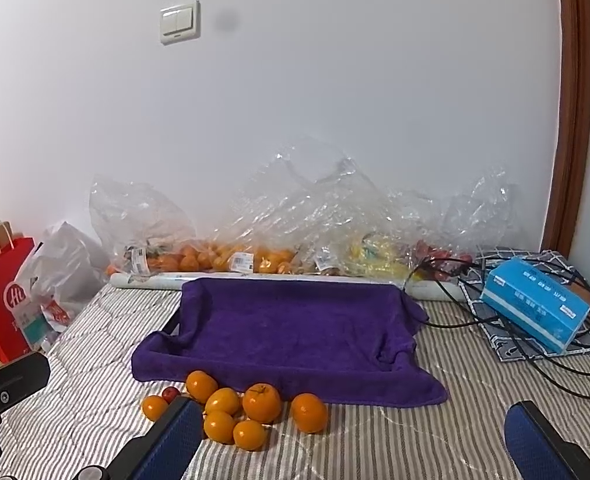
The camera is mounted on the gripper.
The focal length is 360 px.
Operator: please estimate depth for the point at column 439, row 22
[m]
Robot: 0.562 m.
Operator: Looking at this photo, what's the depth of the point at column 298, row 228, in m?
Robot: 0.680 m.
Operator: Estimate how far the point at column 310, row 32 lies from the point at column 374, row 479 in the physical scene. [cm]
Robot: 70.9 cm.
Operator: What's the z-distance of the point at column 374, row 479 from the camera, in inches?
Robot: 10.9 in.
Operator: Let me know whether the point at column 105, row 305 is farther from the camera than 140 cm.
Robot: Nope.
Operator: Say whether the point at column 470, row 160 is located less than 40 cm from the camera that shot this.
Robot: Nope.
